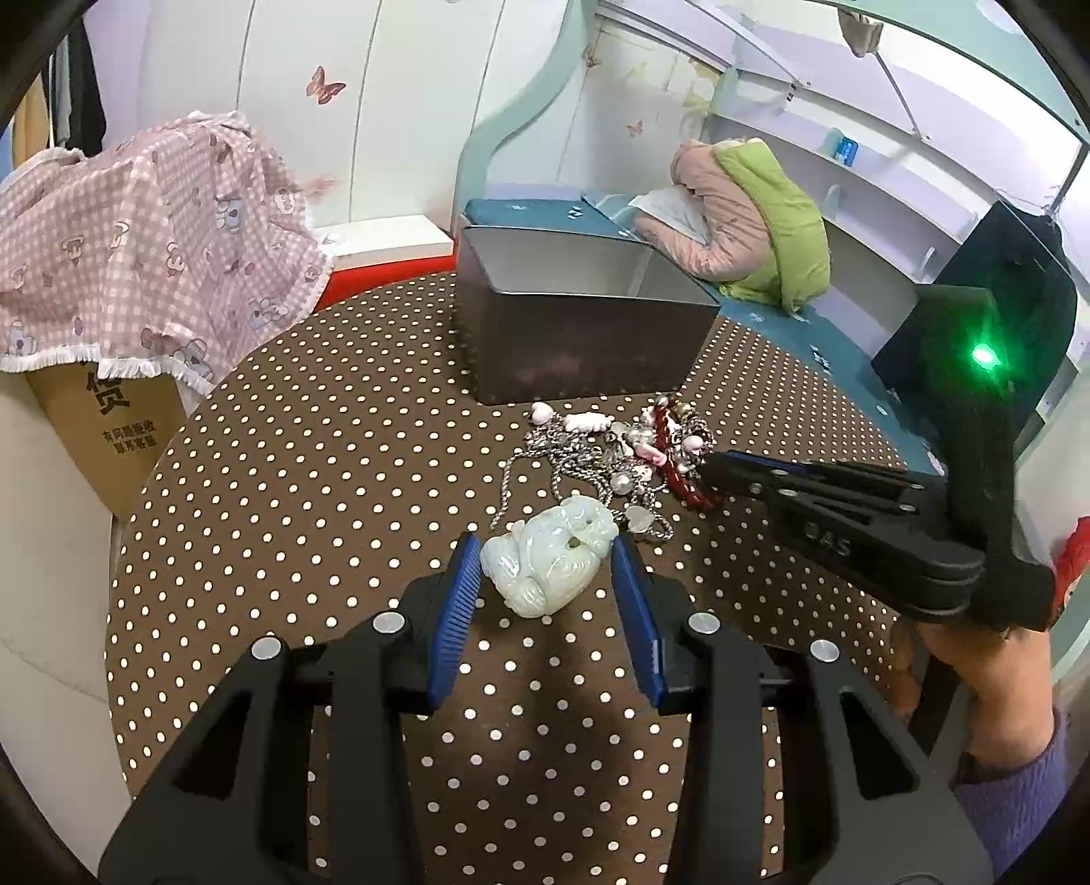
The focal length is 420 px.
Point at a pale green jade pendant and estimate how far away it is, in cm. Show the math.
Position in the image: (548, 561)
Opposite edges: (498, 591), (611, 516)
Span in pixels = √((611 − 498)² + (591 − 516)²) = 136 px
Physical span ≈ 4.1 cm
Distance = focal length × physical span / span in pixels = 420 × 4.1 / 136 = 12.7 cm
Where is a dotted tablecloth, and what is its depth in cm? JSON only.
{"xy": [306, 477], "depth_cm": 16.9}
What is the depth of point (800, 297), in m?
1.176
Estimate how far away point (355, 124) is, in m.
0.925
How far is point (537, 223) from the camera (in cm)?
125.2
